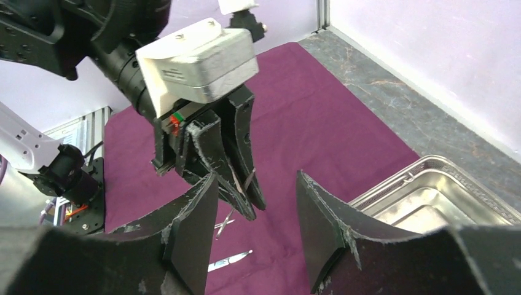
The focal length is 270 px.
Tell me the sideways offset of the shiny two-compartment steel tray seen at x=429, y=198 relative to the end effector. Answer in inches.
11.0 in right
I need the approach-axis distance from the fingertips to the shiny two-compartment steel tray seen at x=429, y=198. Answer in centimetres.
12.7 cm
